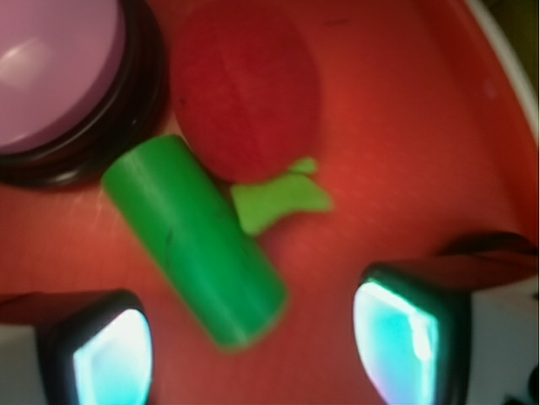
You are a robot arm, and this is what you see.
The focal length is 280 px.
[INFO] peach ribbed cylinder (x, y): no peach ribbed cylinder in view
[INFO] green cylinder (x, y): (199, 240)
